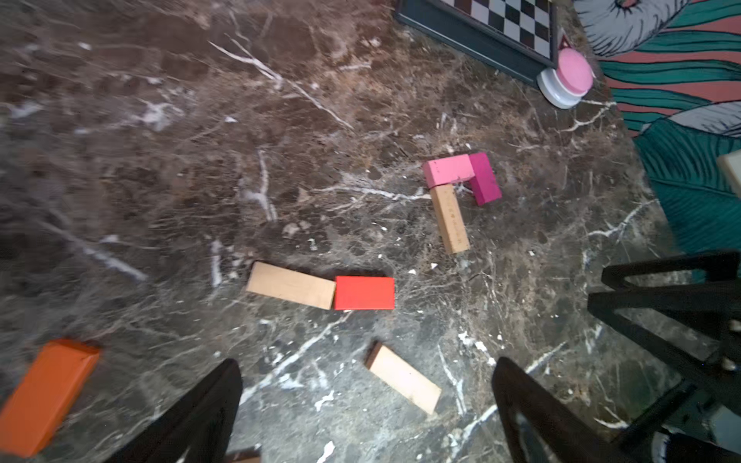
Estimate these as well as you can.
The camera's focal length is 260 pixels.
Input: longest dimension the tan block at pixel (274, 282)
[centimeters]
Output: 7.6
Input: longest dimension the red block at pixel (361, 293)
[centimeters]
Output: 6.0
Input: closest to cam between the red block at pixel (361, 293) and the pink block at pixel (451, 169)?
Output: red block
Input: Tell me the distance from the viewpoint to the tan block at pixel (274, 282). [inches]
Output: 9.1
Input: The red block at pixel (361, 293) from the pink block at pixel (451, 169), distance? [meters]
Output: 0.178
